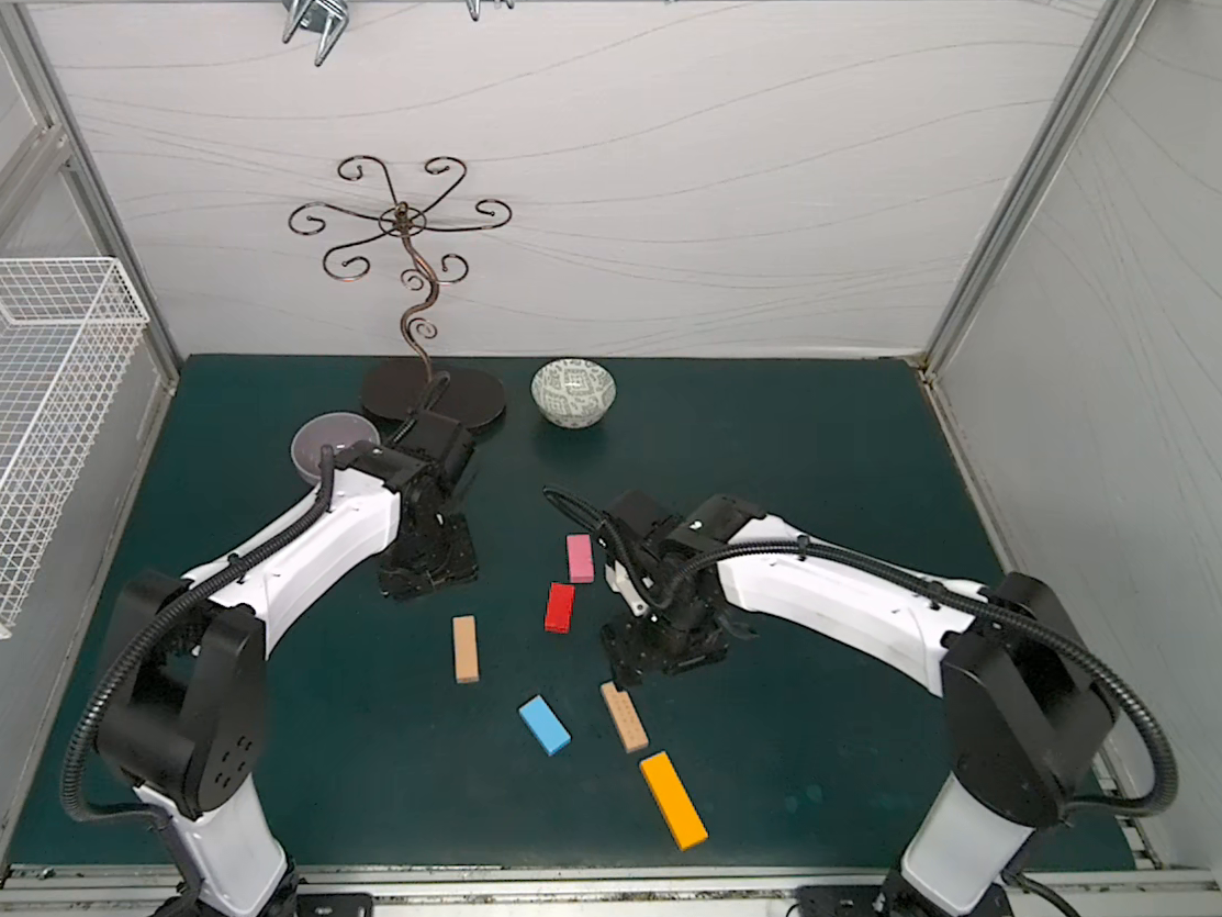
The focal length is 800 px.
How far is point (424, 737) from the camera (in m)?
0.88
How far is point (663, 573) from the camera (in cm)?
63.9
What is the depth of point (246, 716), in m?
0.48
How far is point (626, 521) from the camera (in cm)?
71.8
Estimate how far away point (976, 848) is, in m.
0.57
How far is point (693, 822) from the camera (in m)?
0.81
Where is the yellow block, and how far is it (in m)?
(686, 828), 0.808 m
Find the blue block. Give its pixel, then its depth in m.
(547, 727), 0.872 m
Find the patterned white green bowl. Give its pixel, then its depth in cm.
(571, 392), 118.9 cm
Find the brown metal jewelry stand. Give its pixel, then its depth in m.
(463, 397), 1.179 m
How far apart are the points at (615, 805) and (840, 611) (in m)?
0.41
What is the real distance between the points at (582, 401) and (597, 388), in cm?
3.0
